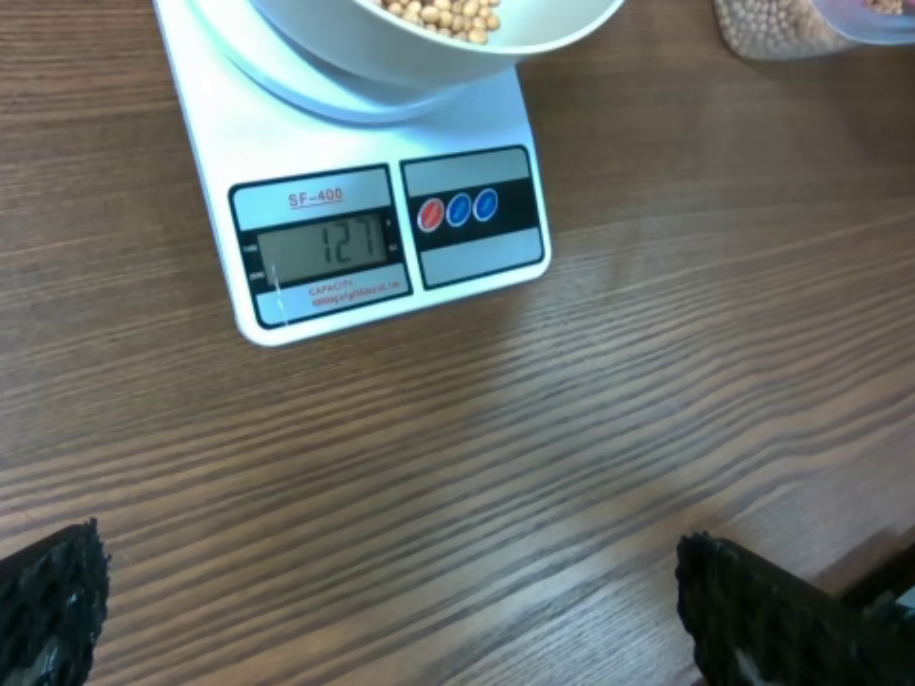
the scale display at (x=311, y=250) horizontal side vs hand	left
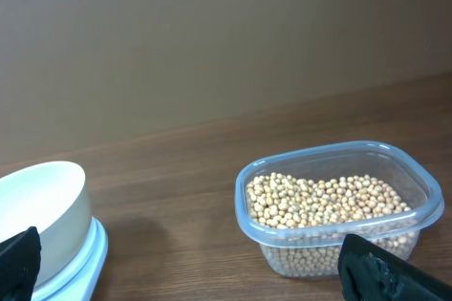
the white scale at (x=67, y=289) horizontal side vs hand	left
